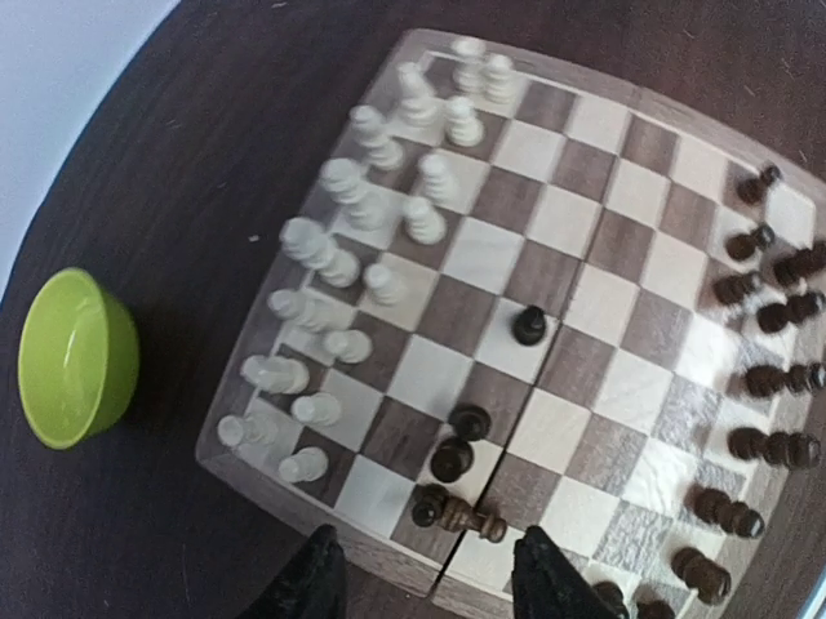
Prompt: Is the board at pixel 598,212 positioned less than 8 centimetres from the arm's fingertips?
Response: nope

Prompt: Which way is the dark pawn at pixel 715,508 from the gripper, left or right?
Response: right

Prompt: What is the lateral distance, with direction, from the gripper tips to the lime-green bowl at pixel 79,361, in cm? Number only. Positive means left.
Response: 25.2

